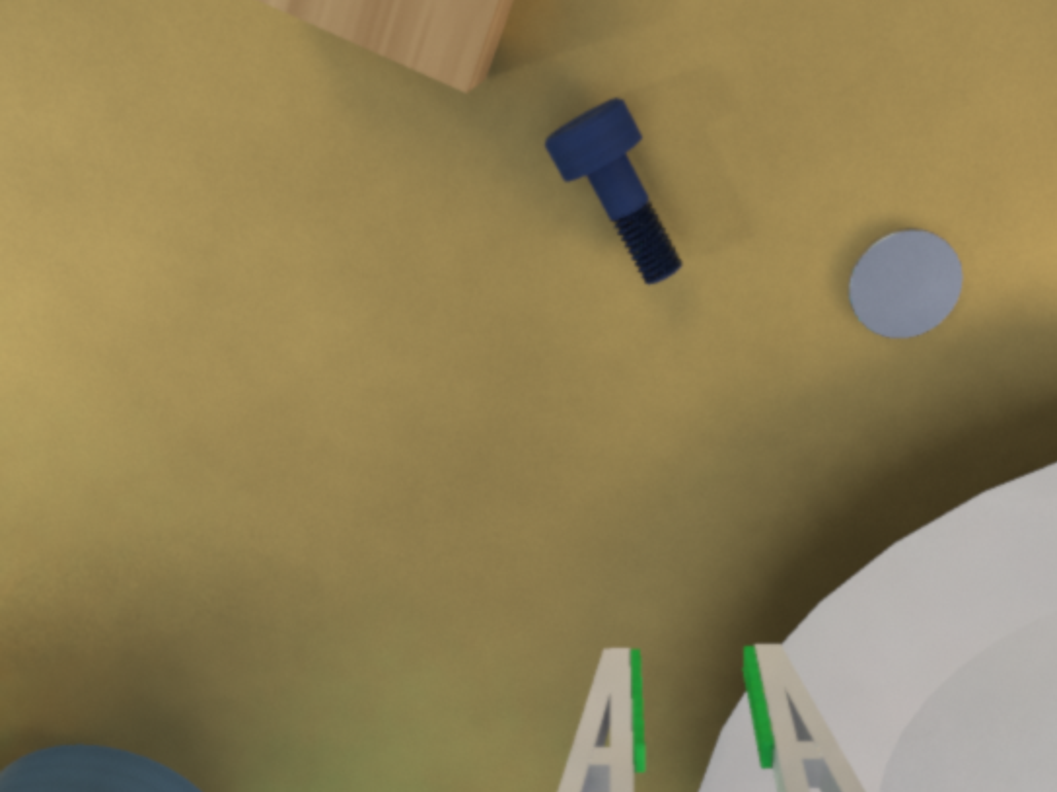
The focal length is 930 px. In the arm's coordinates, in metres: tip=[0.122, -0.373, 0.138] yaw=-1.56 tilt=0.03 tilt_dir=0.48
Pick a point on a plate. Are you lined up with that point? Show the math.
Plate: at (1030, 687)
Going straight down, the gripper lands at: (675, 490)
Error right in the picture ≈ 0.080 m
Error up in the picture ≈ -0.052 m
Picture right, in the arm's axes = (cos(yaw), sin(yaw)) = (cos(-1.56), sin(-1.56)) = (0.011, -1.000)
Picture up, in the arm's axes = (-sin(yaw), cos(yaw)) = (1.000, 0.011)
Move = error right · picture right + error up · picture up = 0.080 · (0.011, -1.000) + (-0.052) · (1.000, 0.011) = (-0.051, -0.081) m
New position = tip + move = (0.122, -0.373) + (-0.051, -0.081) = (0.071, -0.454) m
Length of the move = √((-0.051)² + (-0.081)²) = 0.096 m
Lined up (within 0.02 m)? 0.096 ≥ 0.02, so no
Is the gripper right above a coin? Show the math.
Coin: at (906, 283)
Going straight down, the gripper lands at: (675, 490)
Error right in the picture ≈ 0.042 m
Error up in the picture ≈ 0.045 m
Picture right, in the arm's axes = (cos(yaw), sin(yaw)) = (cos(-1.56), sin(-1.56)) = (0.011, -1.000)
Picture up, in the arm's axes = (-sin(yaw), cos(yaw)) = (1.000, 0.011)
Move = error right · picture right + error up · picture up = 0.042 · (0.011, -1.000) + 0.045 · (1.000, 0.011) = (0.045, -0.042) m
New position = tip + move = (0.122, -0.373) + (0.045, -0.042) = (0.167, -0.415) m
Length of the move = √(0.045² + (-0.042)²) = 0.062 m
Lined up (within 0.02 m)? 0.062 ≥ 0.02, so no
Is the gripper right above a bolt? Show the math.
Bolt: at (616, 181)
Going straight down, the gripper lands at: (675, 490)
Error right in the picture ≈ -0.010 m
Error up in the picture ≈ 0.066 m
Picture right, in the arm's axes = (cos(yaw), sin(yaw)) = (cos(-1.56), sin(-1.56)) = (0.011, -1.000)
Picture up, in the arm's axes = (-sin(yaw), cos(yaw)) = (1.000, 0.011)
Move = error right · picture right + error up · picture up = -0.010 · (0.011, -1.000) + 0.066 · (1.000, 0.011) = (0.066, 0.011) m
New position = tip + move = (0.122, -0.373) + (0.066, 0.011) = (0.188, -0.362) m
Length of the move = √(0.066² + 0.011²) = 0.067 m
Lined up (within 0.02 m)? 0.067 ≥ 0.02, so no
